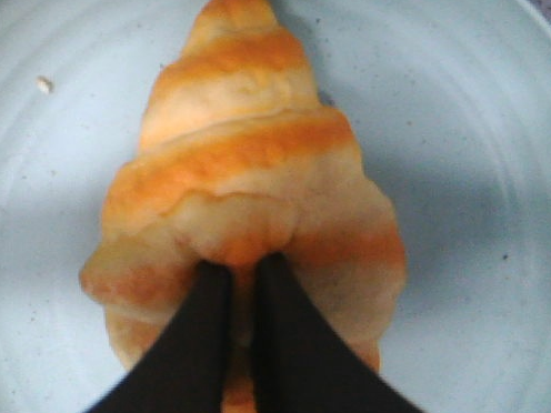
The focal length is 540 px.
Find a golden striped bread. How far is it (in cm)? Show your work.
Position in the image: (246, 172)
Endpoints: (85, 291), (359, 149)
Apparent size = sqrt((359 - 85)**2 + (291 - 149)**2) = 309 px
Actual size ~ 7.4 cm
Depth = focal length * actual size / apparent size = 540 * 7.4 / 309 = 12.9 cm
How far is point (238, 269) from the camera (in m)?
0.112
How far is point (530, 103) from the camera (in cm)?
16.1
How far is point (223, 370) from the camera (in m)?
0.083
